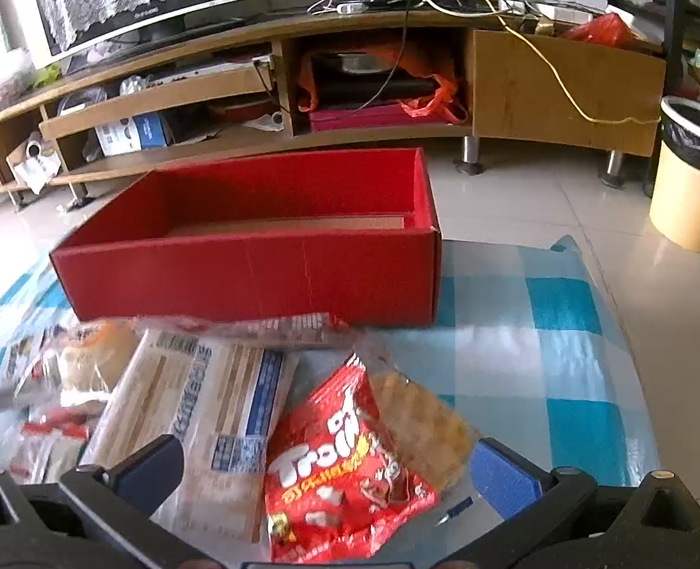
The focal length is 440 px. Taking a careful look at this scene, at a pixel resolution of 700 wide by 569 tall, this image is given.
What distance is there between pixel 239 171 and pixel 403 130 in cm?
57.8

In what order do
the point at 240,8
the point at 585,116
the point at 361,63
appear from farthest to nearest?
the point at 240,8 > the point at 361,63 > the point at 585,116

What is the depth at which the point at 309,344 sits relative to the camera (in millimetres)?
253

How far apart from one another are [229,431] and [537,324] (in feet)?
0.686

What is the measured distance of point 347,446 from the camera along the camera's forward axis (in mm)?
175

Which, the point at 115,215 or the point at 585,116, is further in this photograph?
the point at 585,116

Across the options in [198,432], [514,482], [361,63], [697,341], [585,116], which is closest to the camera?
[514,482]

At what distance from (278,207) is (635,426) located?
0.374 meters

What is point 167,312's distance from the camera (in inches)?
12.35

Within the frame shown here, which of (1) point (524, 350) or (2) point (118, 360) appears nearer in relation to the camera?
(2) point (118, 360)

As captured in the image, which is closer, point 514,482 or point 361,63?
point 514,482

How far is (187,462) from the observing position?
0.175 m

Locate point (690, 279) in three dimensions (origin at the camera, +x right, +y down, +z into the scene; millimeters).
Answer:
(680, -36, 690)

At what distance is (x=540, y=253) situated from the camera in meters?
0.345

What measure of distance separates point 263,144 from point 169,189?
0.569 meters

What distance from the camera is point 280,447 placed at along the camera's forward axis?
0.634 feet

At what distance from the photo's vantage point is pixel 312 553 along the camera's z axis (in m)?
0.144

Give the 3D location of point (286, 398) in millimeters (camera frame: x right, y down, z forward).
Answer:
(-33, 58, 220)

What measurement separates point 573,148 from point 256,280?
114.9 centimetres

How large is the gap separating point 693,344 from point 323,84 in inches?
35.15

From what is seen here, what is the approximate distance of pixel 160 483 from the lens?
0.100 m

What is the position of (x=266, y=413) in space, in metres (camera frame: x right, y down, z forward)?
(-0.040, 0.062, 0.203)

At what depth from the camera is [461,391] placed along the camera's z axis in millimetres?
248
